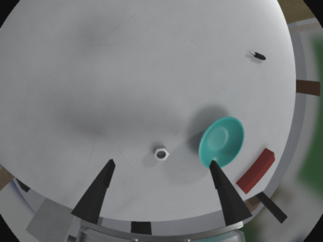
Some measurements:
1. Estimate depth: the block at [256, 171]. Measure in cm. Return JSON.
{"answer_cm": 18.8}
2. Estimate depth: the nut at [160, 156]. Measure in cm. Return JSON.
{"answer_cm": 16.2}
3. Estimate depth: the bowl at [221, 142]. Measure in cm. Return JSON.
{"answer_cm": 17.1}
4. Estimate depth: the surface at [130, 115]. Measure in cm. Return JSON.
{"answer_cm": 14.7}
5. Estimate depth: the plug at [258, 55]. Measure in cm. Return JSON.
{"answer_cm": 13.6}
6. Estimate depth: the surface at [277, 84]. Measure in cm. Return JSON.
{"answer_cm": 16.8}
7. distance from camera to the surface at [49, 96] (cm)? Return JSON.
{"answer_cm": 12.1}
